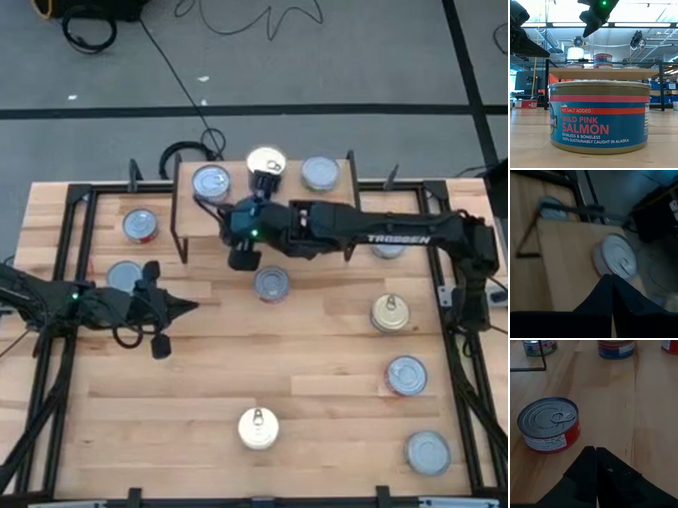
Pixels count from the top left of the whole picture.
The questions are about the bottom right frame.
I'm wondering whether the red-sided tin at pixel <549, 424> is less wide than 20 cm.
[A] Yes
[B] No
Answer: [A]
